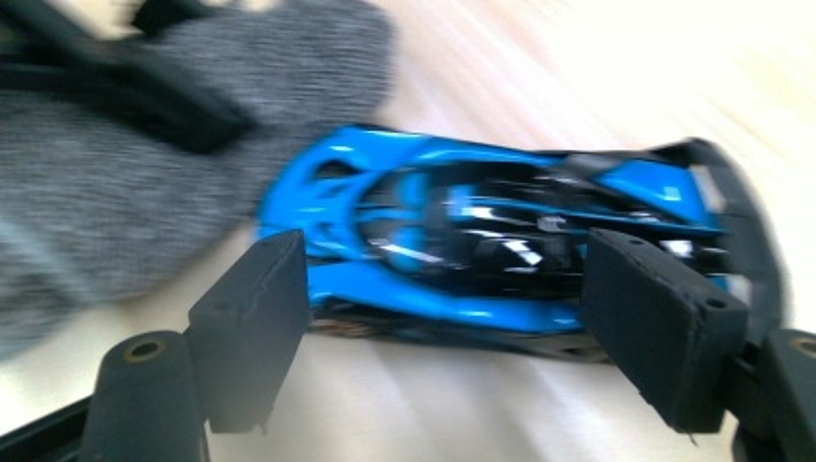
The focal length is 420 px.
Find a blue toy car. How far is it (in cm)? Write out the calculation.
Location: (445, 222)
Edge pixels: (261, 225), (766, 244)
Size in pixels = √((766 − 261)² + (244 − 225)²) = 505 px
True size ≈ 14.7 cm
Distance = focal length × true size / size in pixels = 420 × 14.7 / 505 = 12.2 cm
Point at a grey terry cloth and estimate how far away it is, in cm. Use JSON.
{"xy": [118, 205], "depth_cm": 12.1}
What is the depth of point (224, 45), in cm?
13.6
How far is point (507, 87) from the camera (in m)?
0.184
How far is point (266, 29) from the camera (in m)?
0.137
